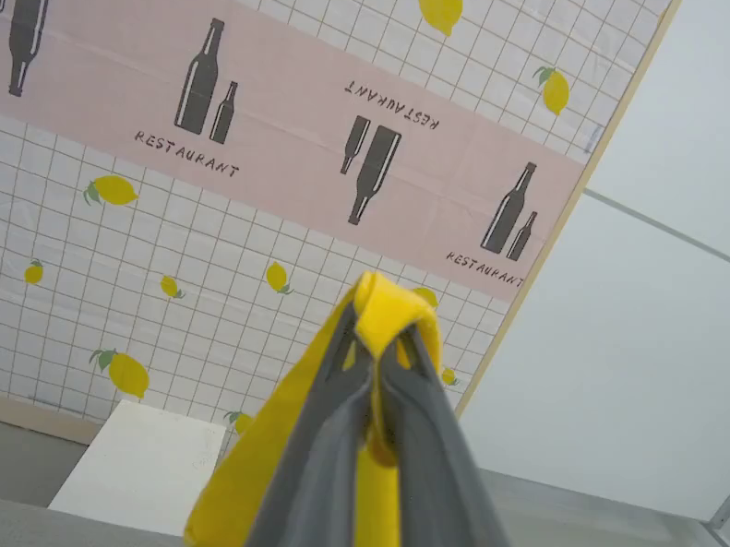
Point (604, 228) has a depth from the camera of 1077 mm.
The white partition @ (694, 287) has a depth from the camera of 1167 mm.
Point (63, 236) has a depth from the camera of 767 mm.
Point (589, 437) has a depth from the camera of 1294 mm.
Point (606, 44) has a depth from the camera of 772 mm.
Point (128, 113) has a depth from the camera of 716 mm.
